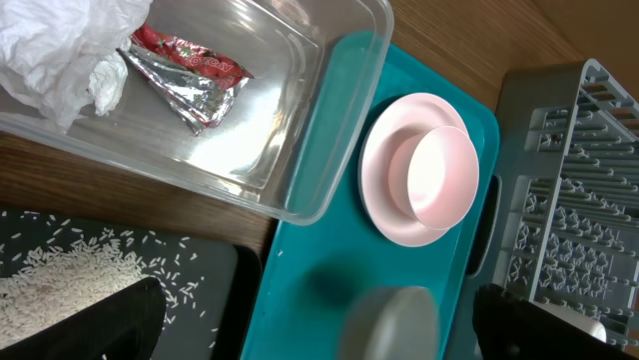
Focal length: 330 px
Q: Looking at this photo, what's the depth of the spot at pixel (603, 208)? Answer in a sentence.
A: The depth of the spot at pixel (603, 208) is 56.8 cm.
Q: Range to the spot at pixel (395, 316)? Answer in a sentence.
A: The camera is separated from the spot at pixel (395, 316) by 27.0 cm.
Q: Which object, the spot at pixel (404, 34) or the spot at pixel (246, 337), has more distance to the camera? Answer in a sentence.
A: Measured from the camera, the farther of the spot at pixel (404, 34) and the spot at pixel (246, 337) is the spot at pixel (404, 34).
